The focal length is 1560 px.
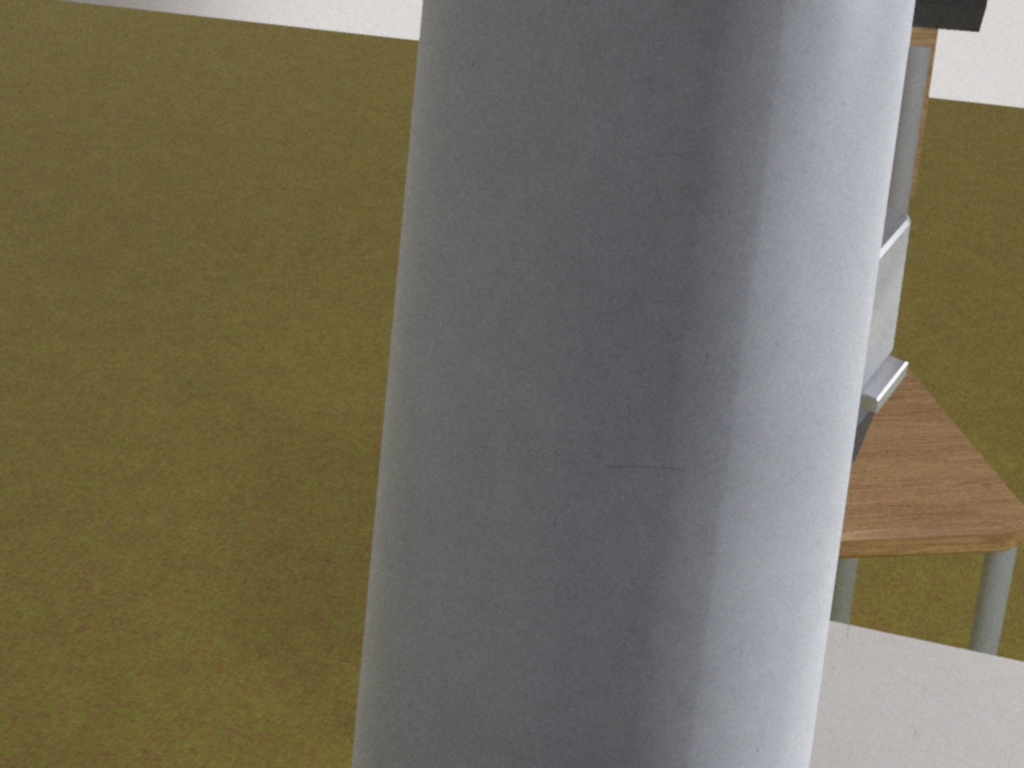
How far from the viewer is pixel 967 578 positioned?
2246mm

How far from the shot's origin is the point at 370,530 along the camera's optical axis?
2.321 metres

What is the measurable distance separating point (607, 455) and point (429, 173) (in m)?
0.057

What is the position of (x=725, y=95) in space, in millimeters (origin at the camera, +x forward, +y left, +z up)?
(236, -32, 44)

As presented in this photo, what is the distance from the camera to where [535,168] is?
0.791ft

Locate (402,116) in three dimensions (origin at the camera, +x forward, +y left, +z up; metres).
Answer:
(4.376, 0.307, 0.749)

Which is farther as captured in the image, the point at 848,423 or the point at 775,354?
the point at 848,423

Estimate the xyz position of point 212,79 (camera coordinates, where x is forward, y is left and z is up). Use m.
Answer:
(4.687, 0.898, 0.913)

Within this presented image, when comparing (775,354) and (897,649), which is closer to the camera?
(775,354)

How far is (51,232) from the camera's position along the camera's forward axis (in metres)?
3.444

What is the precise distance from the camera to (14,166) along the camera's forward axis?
3.864 meters

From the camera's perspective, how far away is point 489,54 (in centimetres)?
24.6

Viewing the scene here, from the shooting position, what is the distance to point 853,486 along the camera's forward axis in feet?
5.001

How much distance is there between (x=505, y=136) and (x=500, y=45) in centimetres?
1.4

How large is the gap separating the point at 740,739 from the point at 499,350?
2.99 inches

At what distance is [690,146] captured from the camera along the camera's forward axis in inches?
9.30

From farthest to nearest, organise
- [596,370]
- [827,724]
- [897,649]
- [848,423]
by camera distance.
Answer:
[897,649], [827,724], [848,423], [596,370]

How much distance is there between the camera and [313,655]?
2.030m

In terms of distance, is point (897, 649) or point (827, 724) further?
point (897, 649)

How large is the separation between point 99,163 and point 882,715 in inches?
136.28

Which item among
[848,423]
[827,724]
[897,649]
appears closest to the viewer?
[848,423]

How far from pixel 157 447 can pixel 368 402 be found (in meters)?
0.377

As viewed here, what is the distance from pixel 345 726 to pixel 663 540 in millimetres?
1714
